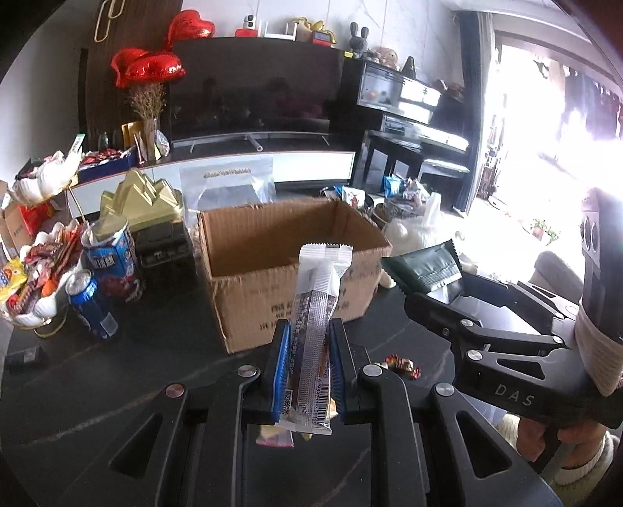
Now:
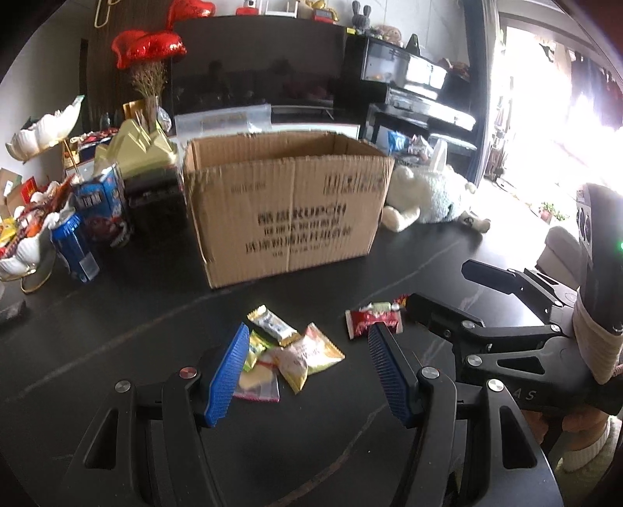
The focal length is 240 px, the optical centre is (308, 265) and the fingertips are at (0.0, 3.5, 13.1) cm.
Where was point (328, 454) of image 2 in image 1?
[331, 482]
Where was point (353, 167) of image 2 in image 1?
[355, 261]
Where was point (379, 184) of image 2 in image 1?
[376, 269]
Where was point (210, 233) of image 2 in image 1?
[230, 321]
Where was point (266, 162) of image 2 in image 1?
[280, 268]
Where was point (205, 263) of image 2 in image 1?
[224, 338]
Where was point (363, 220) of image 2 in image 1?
[361, 296]
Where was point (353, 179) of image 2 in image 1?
[354, 271]
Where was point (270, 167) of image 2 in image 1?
[283, 273]
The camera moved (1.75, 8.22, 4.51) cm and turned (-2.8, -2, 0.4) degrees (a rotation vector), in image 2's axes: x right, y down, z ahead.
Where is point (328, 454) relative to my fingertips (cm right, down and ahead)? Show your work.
Same point in image 1: (331, 482)
Lens distortion: too large to triangulate
Depth ≈ 16.0 cm
Right of the camera ≈ 1.7 cm
Down from the camera ≈ 16.5 cm
From the fingertips = (right, down, depth) - fingertips = (1.7, 16.5, 16.0) - (0.0, 3.5, 13.1) = (1.7, 13.0, 2.9) cm
Between the fingers? no
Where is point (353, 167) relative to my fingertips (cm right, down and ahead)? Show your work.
Same point in image 1: (355, 261)
Lens distortion: too large to triangulate
Depth ≈ 22.9 cm
Right of the camera ≈ 4.7 cm
Down from the camera ≈ -10.0 cm
From the fingertips = (right, down, depth) - fingertips = (4.7, -10.0, 22.9) - (0.0, 3.5, 13.1) = (4.7, -13.5, 9.8) cm
Between the fingers? no
